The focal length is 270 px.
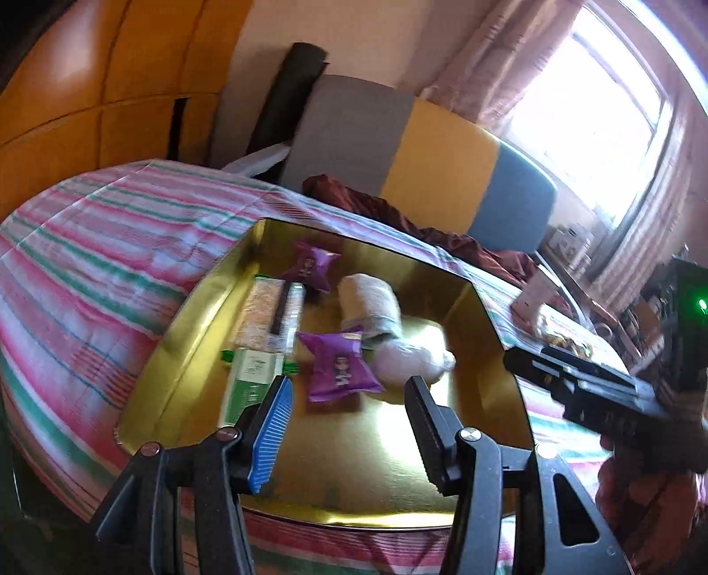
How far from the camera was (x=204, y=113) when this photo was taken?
84.5 centimetres

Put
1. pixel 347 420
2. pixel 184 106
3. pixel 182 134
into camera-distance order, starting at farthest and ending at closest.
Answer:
pixel 182 134, pixel 184 106, pixel 347 420

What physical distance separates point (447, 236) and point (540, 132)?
3.920ft

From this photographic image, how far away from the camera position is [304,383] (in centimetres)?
20.9

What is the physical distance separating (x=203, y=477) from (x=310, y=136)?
40.84 inches

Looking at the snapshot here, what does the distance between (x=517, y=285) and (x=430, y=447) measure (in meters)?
0.617

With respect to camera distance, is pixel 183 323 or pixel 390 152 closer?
pixel 183 323

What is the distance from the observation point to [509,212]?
0.919 metres

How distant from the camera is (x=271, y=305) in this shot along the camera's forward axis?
230 millimetres

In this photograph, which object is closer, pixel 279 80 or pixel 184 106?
pixel 184 106

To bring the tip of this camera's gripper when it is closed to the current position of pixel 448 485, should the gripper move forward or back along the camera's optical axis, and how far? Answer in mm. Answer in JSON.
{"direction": "back", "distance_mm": 68}

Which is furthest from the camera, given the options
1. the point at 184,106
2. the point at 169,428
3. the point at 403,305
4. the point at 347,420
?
the point at 184,106

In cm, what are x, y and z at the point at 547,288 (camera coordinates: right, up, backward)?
(35.4, 3.7, -38.9)

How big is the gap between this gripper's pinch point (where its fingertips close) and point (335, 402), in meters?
0.083

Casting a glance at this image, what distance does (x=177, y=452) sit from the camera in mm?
67

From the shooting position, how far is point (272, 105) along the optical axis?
81.7 cm

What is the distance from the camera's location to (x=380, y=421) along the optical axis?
202 millimetres

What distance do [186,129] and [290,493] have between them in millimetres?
1223

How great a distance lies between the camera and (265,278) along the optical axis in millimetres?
257

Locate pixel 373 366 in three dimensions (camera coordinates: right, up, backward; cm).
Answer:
(2.1, -4.7, -21.8)

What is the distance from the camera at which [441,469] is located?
6.6 centimetres

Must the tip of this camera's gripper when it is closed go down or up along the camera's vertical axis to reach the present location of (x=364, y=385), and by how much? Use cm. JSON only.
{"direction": "down", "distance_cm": 2.2}

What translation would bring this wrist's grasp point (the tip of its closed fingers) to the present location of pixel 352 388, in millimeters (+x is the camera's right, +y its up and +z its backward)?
(4, -22, -60)

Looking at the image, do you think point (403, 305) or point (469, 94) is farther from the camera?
point (469, 94)

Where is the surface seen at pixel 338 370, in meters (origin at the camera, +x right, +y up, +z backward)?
(-0.007, -0.044, -0.190)

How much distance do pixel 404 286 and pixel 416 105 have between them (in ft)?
2.834

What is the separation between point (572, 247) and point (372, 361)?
4.921 ft
